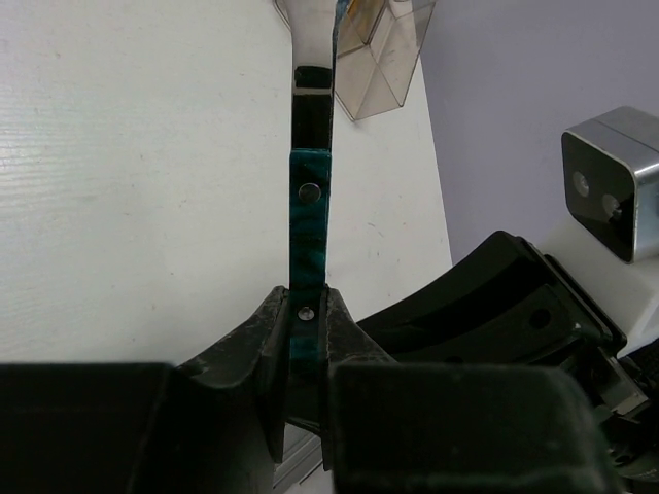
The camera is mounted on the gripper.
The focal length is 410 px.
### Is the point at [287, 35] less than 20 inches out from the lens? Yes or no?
yes

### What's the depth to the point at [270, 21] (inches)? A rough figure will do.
It's about 14 inches away.

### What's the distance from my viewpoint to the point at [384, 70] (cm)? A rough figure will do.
Depth: 47 centimeters.

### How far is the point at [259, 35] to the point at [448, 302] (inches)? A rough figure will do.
Somewhere around 12 inches.

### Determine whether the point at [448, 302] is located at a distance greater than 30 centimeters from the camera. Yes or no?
no

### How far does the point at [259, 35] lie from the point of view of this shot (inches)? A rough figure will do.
Looks like 14 inches.

